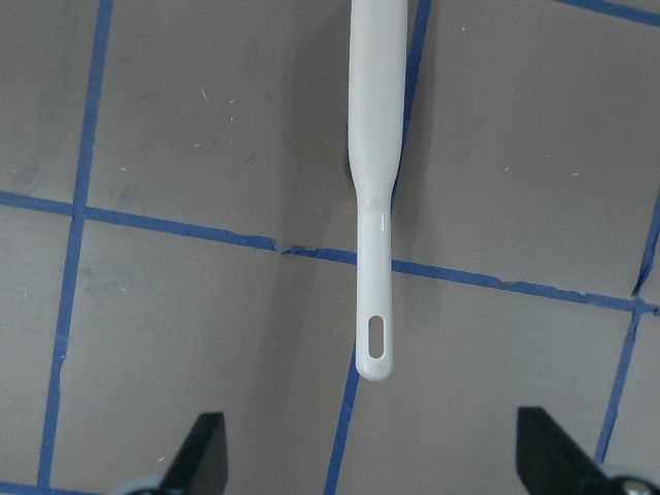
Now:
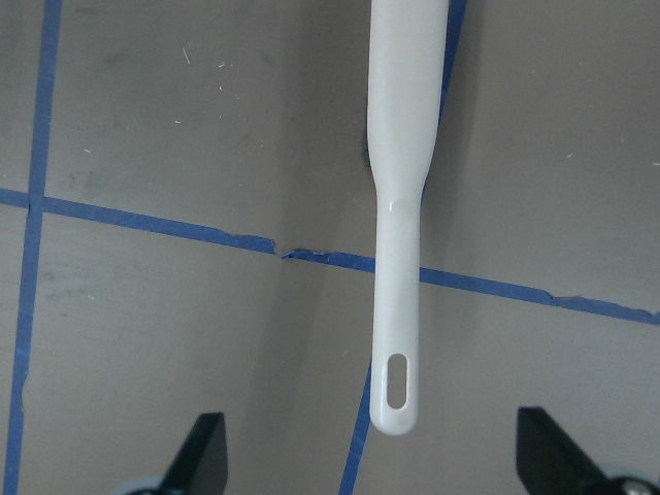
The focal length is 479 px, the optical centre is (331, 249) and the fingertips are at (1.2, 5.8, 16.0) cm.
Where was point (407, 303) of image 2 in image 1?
[382, 279]
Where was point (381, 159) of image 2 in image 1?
[359, 168]
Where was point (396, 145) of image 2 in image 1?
[371, 156]
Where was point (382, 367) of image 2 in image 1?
[364, 327]
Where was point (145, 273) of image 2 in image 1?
[168, 268]
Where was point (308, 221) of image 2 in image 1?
[302, 221]
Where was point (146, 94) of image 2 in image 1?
[172, 122]
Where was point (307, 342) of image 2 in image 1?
[302, 326]
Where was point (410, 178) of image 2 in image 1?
[382, 182]
